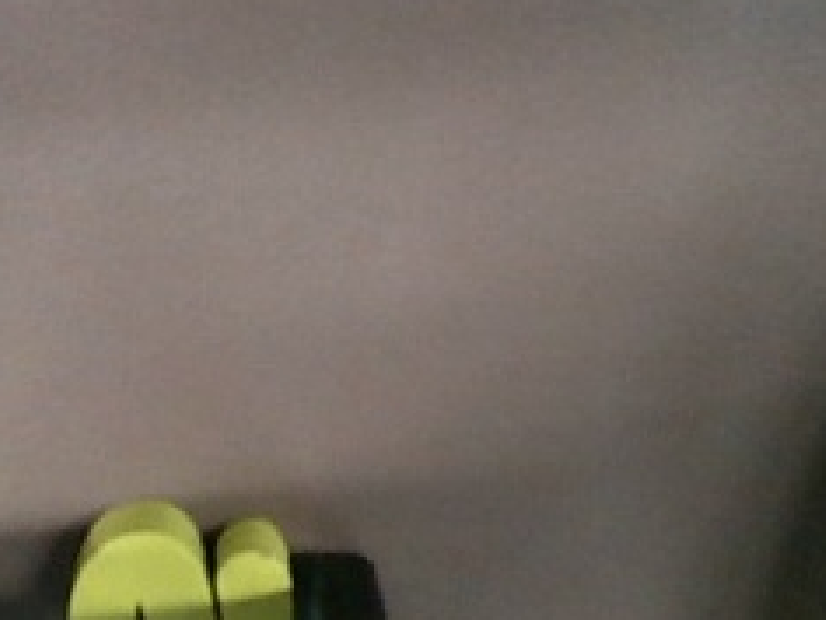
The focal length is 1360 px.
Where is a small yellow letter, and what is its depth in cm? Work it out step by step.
Position in the image: (145, 600)
Edges: (74, 589), (293, 612)
Span in pixels = √((293 − 74)² + (612 − 589)²) = 220 px
Actual span ≈ 2.4 cm
Distance from the camera = focal length × actual span ÷ span in pixels = 1360 × 2.4 ÷ 220 = 14.8 cm
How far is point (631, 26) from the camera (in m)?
0.140
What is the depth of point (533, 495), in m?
0.153
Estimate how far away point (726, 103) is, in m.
0.142
